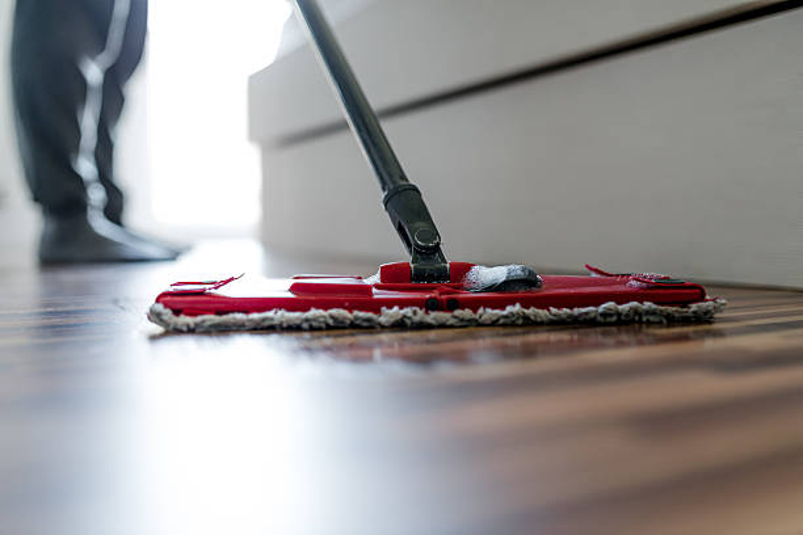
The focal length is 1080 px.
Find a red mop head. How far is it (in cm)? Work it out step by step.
Position in the image: (432, 302)
Opposite edges: (152, 306), (723, 302)
Apparent span = sqrt((723 - 152)**2 + (306 - 302)**2) = 571 px
Real span ~ 43.5 cm
Depth = focal length * real span / apparent span = 1080 * 43.5 / 571 = 82.3 cm
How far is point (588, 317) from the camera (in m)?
0.817
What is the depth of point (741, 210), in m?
1.151
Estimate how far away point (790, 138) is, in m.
1.097
